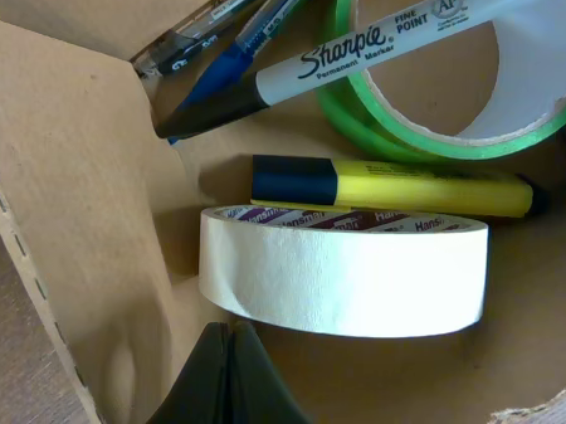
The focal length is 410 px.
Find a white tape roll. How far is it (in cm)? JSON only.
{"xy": [356, 273], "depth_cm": 9.9}
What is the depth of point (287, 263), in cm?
10.4
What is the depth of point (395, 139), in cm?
14.4
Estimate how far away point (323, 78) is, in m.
0.128
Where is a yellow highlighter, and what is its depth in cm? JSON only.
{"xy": [312, 184], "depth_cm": 16.1}
